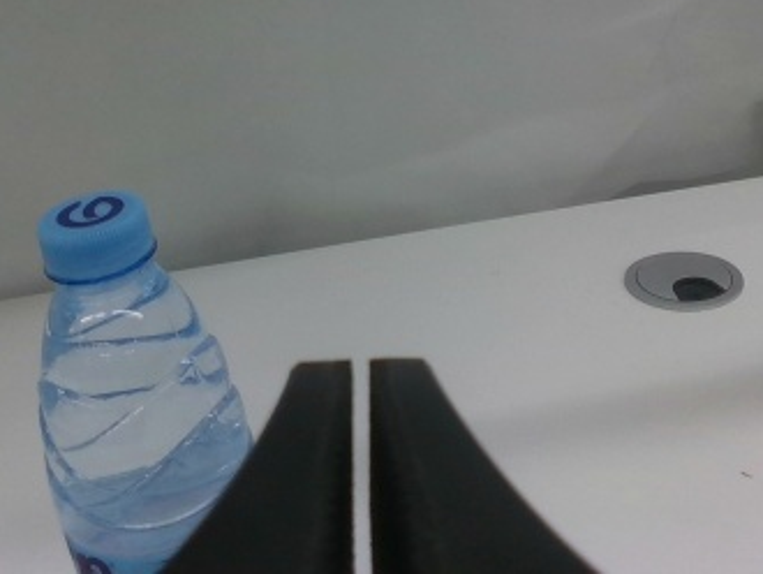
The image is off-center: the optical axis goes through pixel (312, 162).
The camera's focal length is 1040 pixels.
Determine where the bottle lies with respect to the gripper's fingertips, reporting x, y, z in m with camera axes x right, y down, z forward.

-0.053, 0.043, 0.170

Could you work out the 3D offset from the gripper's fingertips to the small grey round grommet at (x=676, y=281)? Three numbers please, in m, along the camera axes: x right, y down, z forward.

0.176, 0.028, 0.412

